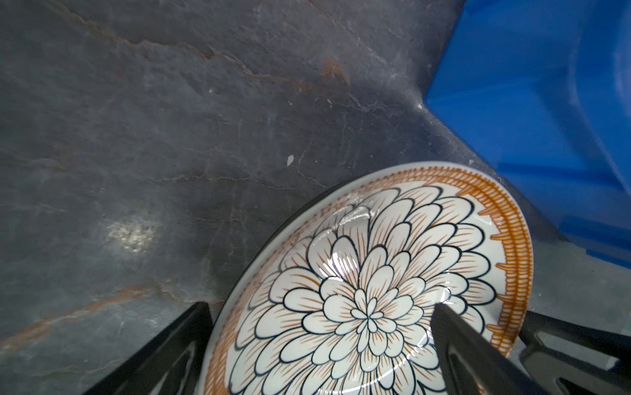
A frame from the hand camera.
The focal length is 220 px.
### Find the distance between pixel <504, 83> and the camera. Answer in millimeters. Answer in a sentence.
I'd say 109 mm.

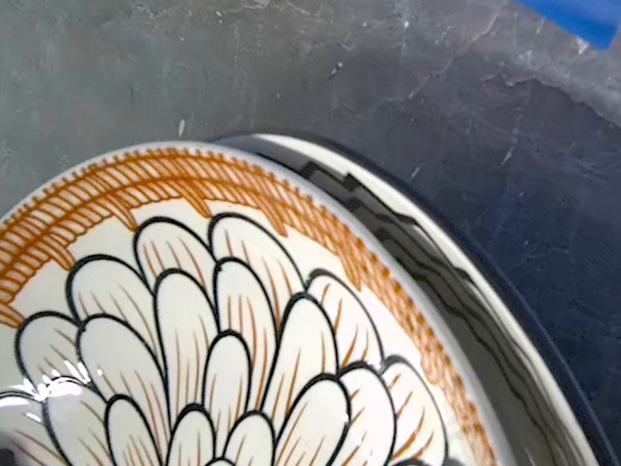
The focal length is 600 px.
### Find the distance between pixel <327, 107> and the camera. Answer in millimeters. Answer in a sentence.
I'd say 183 mm.

